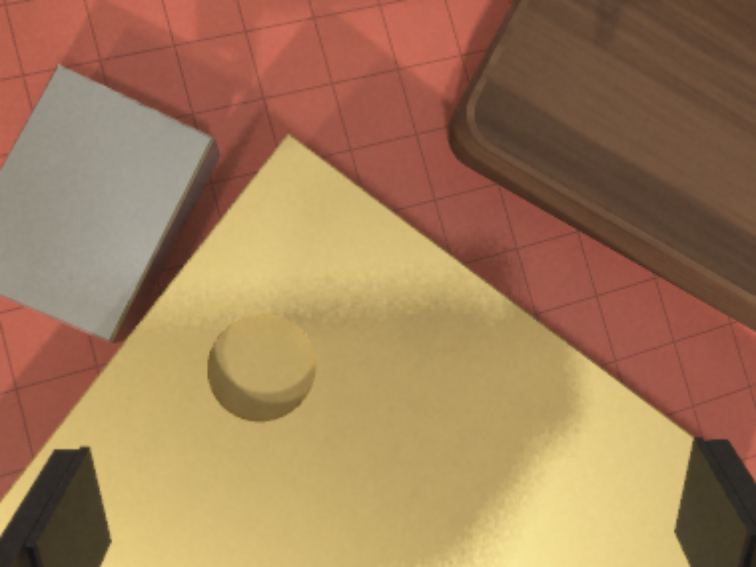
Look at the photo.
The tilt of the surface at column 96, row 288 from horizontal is 0 degrees.
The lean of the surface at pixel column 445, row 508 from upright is 90 degrees.
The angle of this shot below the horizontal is 81 degrees.
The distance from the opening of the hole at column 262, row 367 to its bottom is 5mm.
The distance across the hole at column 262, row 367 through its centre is 25mm.
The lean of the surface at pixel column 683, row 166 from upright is 90 degrees.
